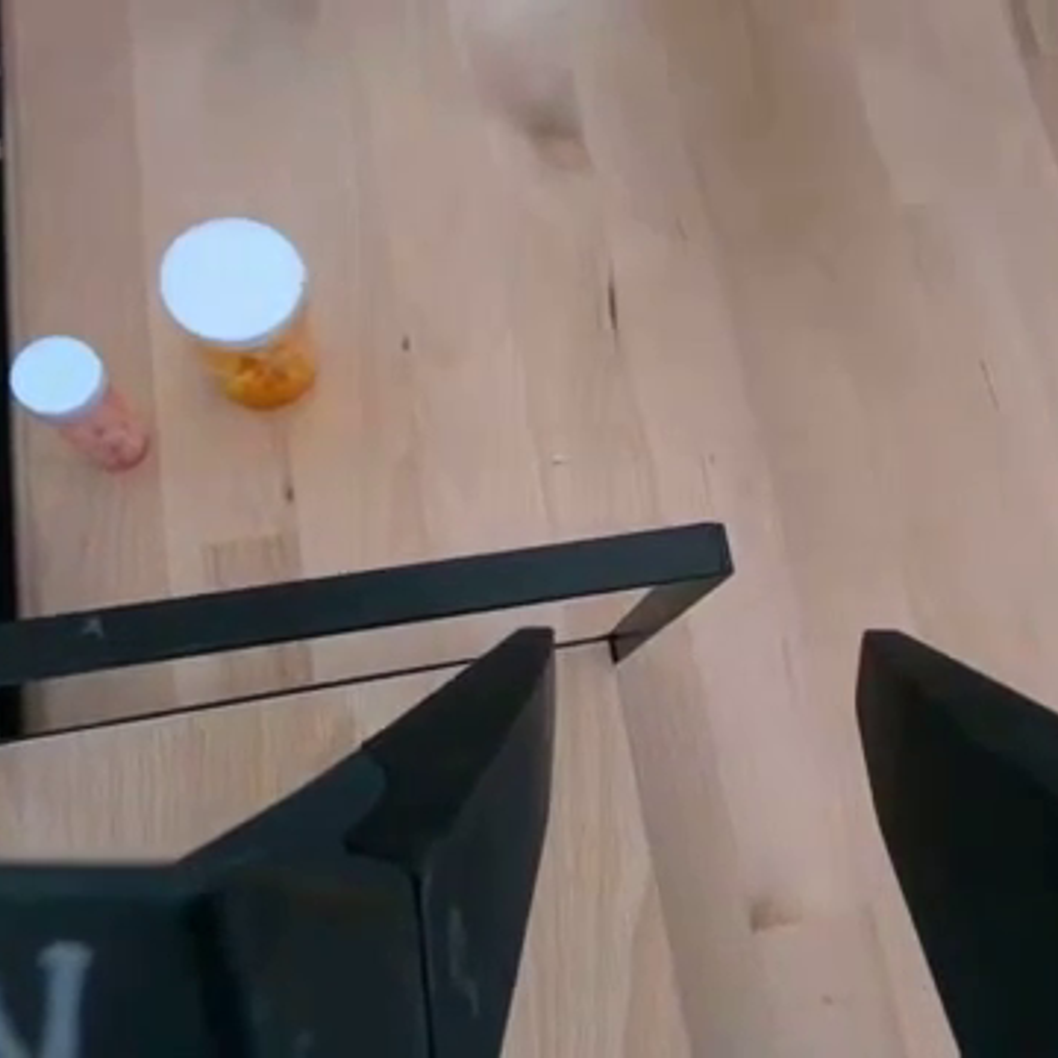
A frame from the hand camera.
Where would you grab the small pink-bodied white-capped bottle located at (x=63, y=386), its right or left side, to pull it in toward the middle of the image? Right.
Suppose a pointer is wrongly resting on the white cap located at (x=230, y=260) instead of the small pink-bodied white-capped bottle located at (x=63, y=386). To fix it, should it slide left or right in the picture? Left.
If the image centre were the origin and the x-axis pointed right, would the white cap located at (x=230, y=260)'s x value be negative or positive? Negative.
